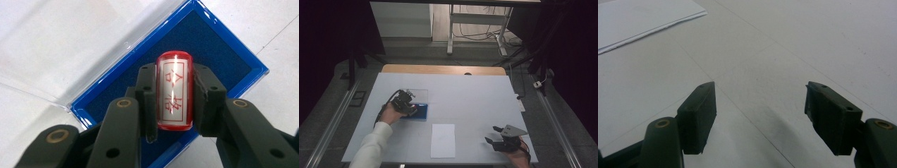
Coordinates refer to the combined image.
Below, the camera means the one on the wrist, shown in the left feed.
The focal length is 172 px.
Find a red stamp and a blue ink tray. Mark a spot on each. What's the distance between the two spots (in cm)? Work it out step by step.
Red stamp: pixel (174, 91), depth ~ 10.1 cm
Blue ink tray: pixel (202, 47), depth ~ 13.3 cm
Gap across the image ~ 4.2 cm
Depth gap = 13.3 - 10.1 = 3.2 cm
Distance = sqrt(gap across the image**2 + depth gap**2) = sqrt(4.2**2 + 3.2**2) = 5.3 cm
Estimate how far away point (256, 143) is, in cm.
5.7
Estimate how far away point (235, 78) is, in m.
0.130
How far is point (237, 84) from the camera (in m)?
0.129
